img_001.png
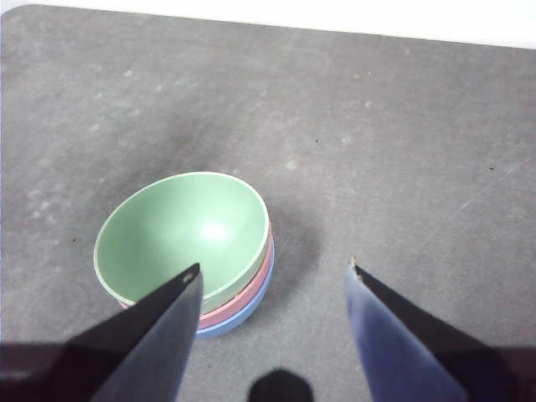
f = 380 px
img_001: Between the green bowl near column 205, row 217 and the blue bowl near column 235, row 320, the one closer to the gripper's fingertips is the blue bowl.
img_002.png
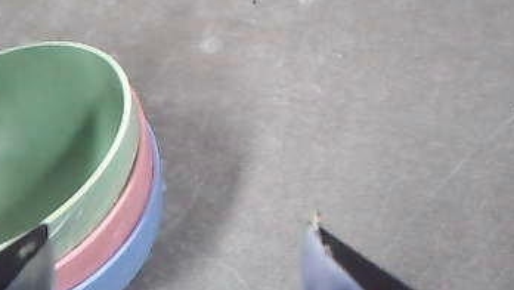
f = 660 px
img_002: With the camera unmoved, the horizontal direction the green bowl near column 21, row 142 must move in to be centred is right.
